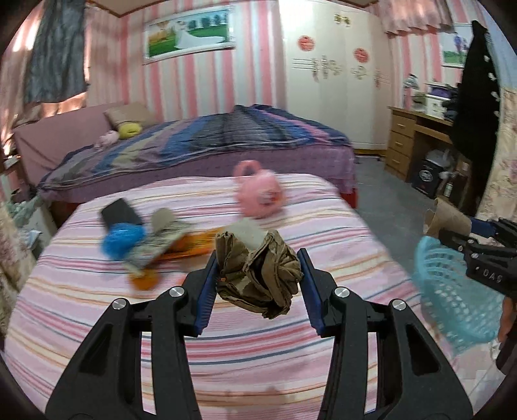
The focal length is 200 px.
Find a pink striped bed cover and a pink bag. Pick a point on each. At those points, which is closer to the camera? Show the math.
Pink striped bed cover: pixel (254, 368), depth ≈ 14.2 cm
Pink bag: pixel (261, 197), depth ≈ 32.5 cm
Compare the depths: 14.2 < 32.5
Closer: pink striped bed cover
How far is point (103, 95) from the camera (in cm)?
173.1
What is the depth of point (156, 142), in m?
1.008
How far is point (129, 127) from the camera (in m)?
1.560
